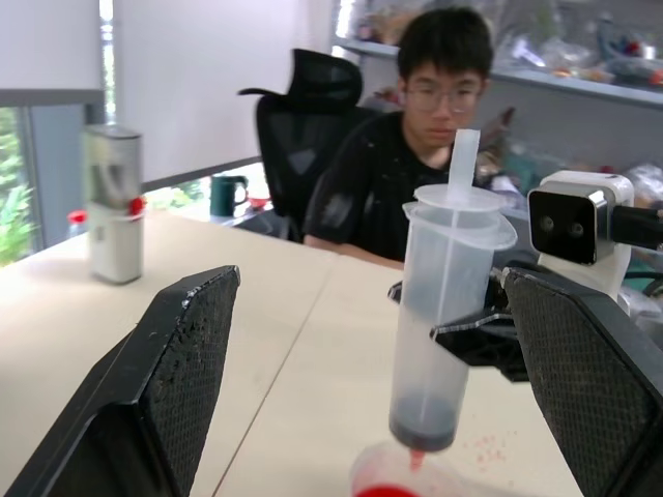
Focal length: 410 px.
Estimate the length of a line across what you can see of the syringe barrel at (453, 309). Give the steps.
Actual span ~ 17.3 cm
Endpoints: (444, 448), (467, 130)
Span in the image = sqrt((467 - 444)**2 + (448 - 130)**2) = 319 px
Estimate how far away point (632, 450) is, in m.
0.061
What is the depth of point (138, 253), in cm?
54.2
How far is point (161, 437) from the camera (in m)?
0.061
